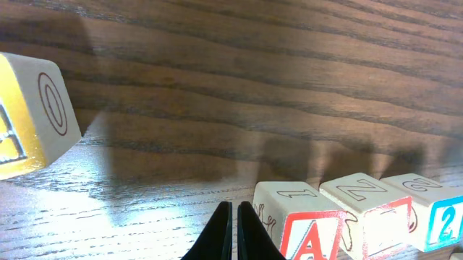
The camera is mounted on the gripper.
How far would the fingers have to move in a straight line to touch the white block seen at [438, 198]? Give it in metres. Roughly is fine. 0.11 m
